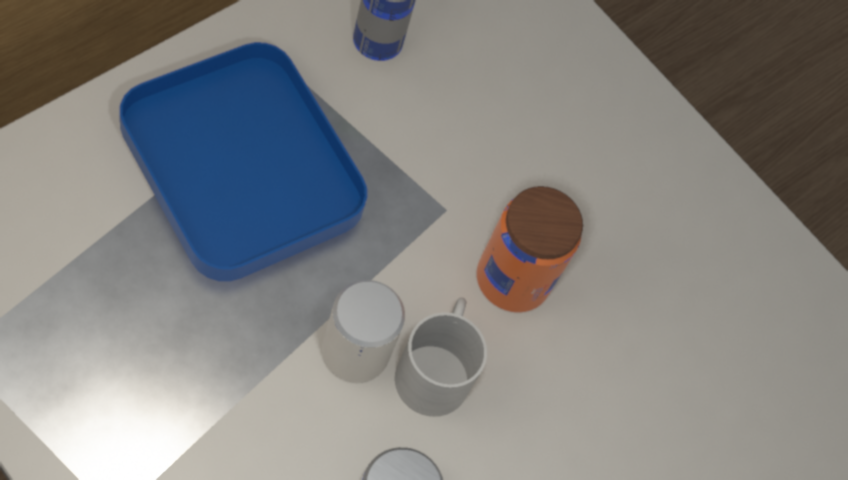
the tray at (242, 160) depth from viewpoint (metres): 1.55
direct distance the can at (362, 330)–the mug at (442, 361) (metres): 0.15
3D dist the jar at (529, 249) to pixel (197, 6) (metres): 0.98
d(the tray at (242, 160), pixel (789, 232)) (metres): 0.66
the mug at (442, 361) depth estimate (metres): 1.48
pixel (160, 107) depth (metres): 1.56
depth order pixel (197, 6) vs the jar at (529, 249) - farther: pixel (197, 6)
